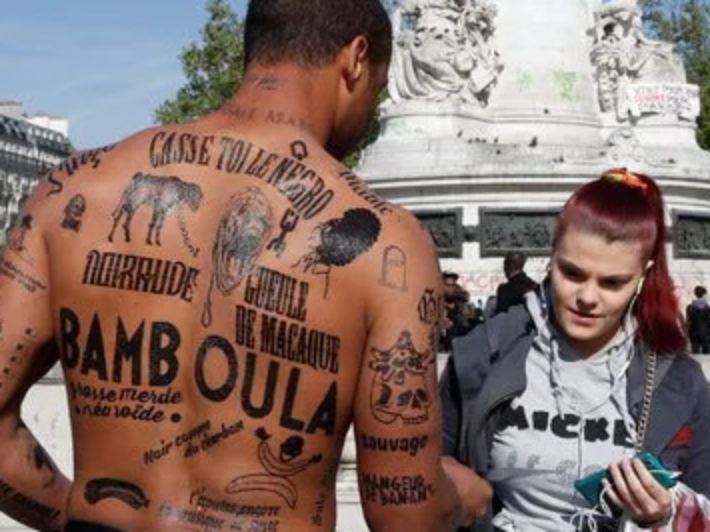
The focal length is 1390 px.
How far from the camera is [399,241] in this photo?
2635mm

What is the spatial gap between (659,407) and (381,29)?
3.57 ft

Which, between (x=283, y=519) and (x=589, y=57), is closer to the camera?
(x=283, y=519)

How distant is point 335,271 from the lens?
263cm

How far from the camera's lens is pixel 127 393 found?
8.67 ft

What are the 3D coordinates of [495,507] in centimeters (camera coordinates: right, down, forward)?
(33, 56, 326)

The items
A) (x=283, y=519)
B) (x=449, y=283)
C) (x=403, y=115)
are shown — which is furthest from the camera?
(x=403, y=115)

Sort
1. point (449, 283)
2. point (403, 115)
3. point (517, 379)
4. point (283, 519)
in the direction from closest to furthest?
point (283, 519) → point (517, 379) → point (449, 283) → point (403, 115)

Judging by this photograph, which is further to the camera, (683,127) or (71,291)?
(683,127)

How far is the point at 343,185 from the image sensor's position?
2727 millimetres

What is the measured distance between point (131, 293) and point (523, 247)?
57.2 ft

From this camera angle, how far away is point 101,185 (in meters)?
2.78

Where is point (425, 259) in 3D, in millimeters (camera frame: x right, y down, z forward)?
(133, -13, 2647)

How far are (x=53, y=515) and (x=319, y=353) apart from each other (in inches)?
27.0

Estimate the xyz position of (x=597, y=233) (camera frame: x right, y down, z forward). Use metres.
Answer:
(0.56, -0.08, 3.22)

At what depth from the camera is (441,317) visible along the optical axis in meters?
2.68

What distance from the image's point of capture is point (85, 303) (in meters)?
2.71

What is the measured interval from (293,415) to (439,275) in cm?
38

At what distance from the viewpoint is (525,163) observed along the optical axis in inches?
791

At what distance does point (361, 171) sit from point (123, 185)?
18545 millimetres

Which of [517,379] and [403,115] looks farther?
[403,115]

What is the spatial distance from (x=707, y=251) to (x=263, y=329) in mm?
19699

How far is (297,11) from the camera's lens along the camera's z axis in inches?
106
